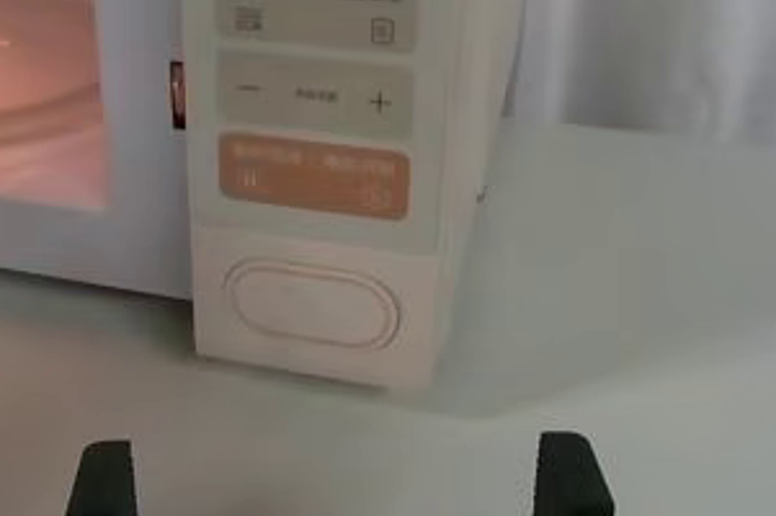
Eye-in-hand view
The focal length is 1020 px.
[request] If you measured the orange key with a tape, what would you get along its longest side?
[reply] 5.9 cm.
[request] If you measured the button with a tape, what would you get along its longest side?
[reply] 5.6 cm.
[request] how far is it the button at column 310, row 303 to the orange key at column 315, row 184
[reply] 4.3 cm.
